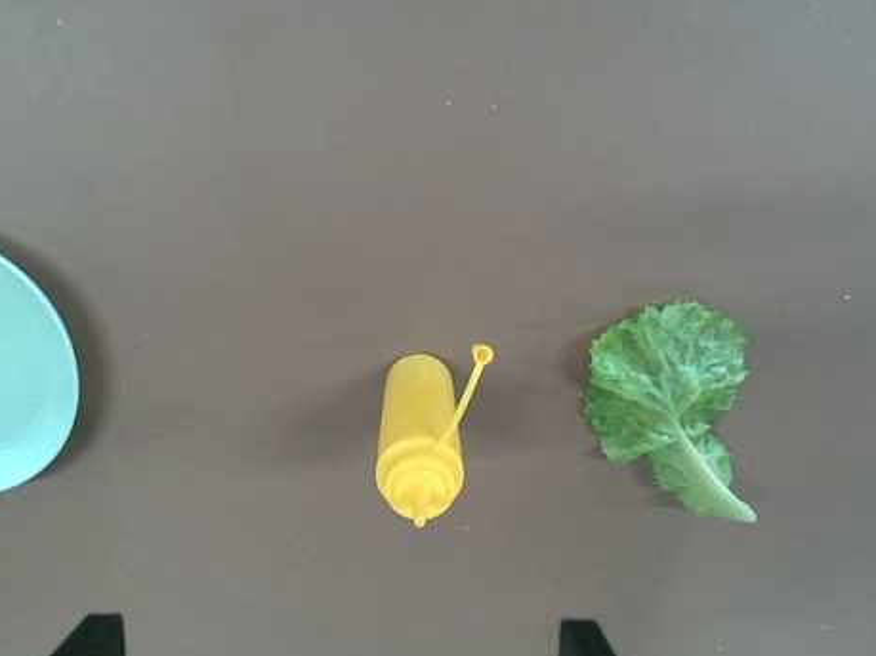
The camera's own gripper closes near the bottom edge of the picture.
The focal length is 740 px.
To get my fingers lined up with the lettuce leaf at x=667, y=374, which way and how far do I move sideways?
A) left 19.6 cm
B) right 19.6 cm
B)
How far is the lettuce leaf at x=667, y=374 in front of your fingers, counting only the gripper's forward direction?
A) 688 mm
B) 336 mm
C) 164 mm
B)
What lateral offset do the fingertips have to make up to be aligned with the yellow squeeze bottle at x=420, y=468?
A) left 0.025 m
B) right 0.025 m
B)
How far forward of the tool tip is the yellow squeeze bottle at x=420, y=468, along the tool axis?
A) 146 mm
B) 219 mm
B)
